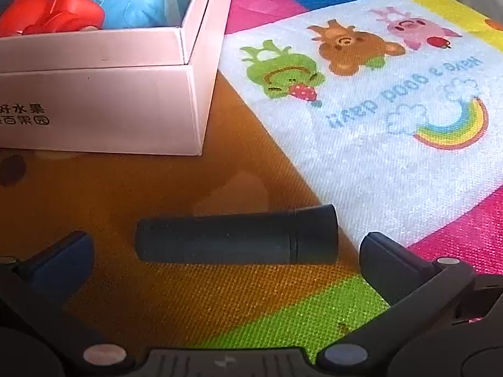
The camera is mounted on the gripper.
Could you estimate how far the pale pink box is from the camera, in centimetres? ~17 cm
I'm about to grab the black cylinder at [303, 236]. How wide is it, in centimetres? ~2 cm
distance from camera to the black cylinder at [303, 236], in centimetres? ~13 cm
